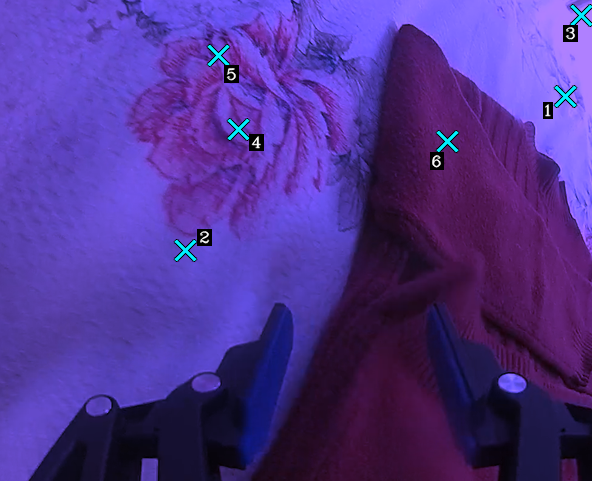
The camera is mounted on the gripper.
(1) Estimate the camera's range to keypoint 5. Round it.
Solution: 15 centimeters
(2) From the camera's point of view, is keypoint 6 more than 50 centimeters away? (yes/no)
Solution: No
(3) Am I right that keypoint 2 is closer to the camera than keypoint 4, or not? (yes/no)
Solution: Yes
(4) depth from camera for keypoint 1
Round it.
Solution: 55 centimeters
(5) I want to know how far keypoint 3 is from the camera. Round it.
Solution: 104 centimeters
